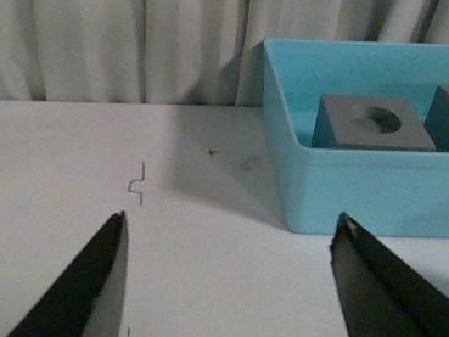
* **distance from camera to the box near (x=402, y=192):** 0.425m.
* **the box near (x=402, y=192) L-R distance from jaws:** Right 0.190m.
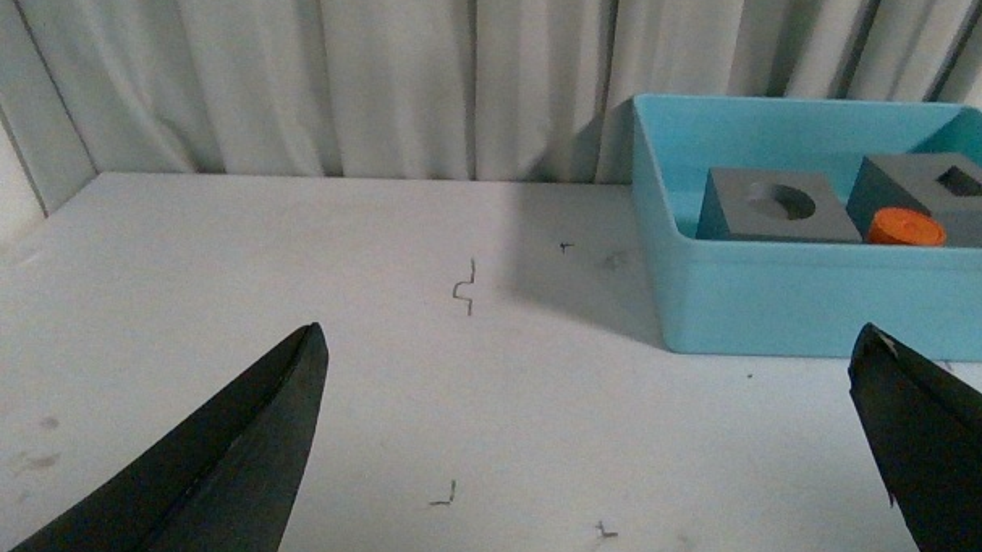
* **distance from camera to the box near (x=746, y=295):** 0.423m.
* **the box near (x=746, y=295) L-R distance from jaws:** Right 0.142m.
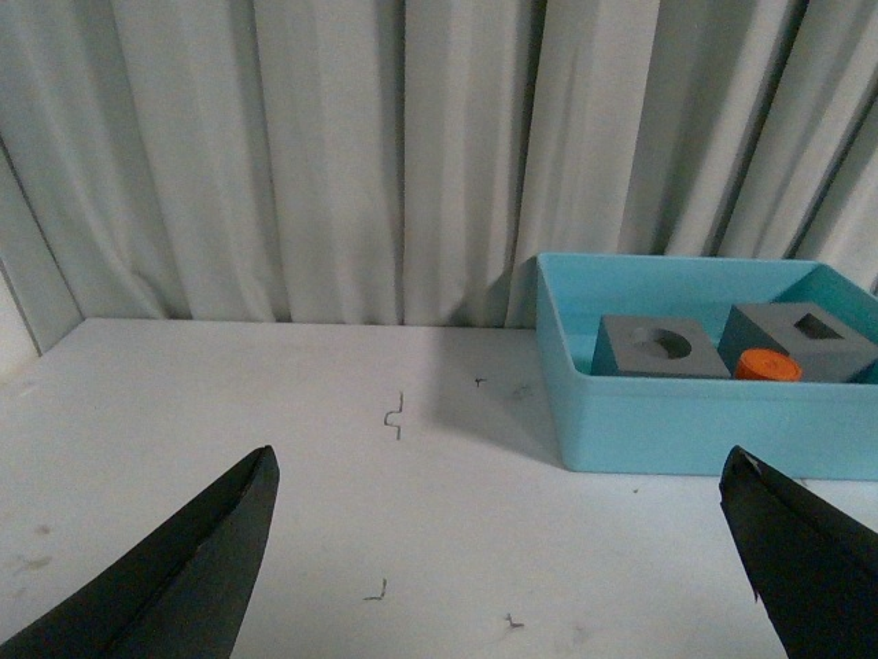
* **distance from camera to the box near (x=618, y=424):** 0.426m.
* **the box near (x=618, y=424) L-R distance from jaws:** Right 0.131m.
